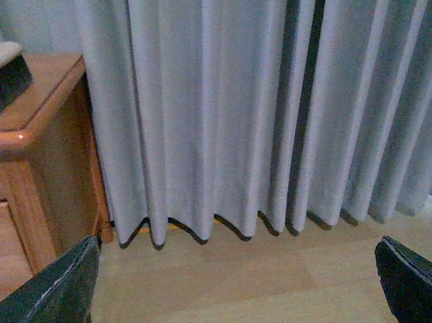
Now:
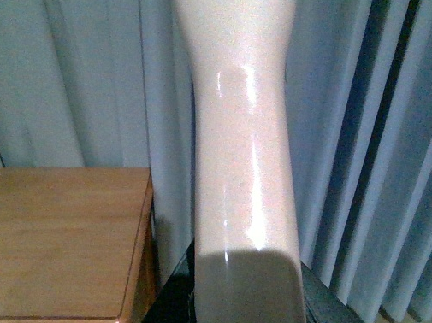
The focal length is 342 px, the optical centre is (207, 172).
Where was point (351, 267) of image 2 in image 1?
[309, 169]
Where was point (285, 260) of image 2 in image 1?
on the gripper
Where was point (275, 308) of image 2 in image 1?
on the gripper
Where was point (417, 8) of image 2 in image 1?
out of view
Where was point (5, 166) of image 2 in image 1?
out of view
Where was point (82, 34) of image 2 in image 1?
out of view
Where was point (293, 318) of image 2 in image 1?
on the gripper
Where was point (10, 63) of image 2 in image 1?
out of view
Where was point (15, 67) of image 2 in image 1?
out of view
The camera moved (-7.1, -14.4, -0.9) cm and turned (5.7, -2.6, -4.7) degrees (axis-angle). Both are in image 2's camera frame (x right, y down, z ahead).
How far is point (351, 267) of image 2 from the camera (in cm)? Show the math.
Same point in image 1: (309, 169)
Lens distortion: small
Without the rotation = (309, 169) rotated by (-5.7, 2.6, 4.7) degrees = (325, 212)
Shift in y = 212 - 267 = -55 px
Pixels from centre = 212 - 172 = 40 px
Depth = (focal length * move down - pixels from centre * move ahead) / shift = (342 * (-14.4) - 40 * (-0.9)) / (-55) = (-4924.8 - (-36)) / (-55) = -4888.8 / (-55) = 88.9 cm
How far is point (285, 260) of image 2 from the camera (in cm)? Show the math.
Same point in image 1: it moves with the camera, so can't triangulate
Estimated depth ≈ 7.0 cm
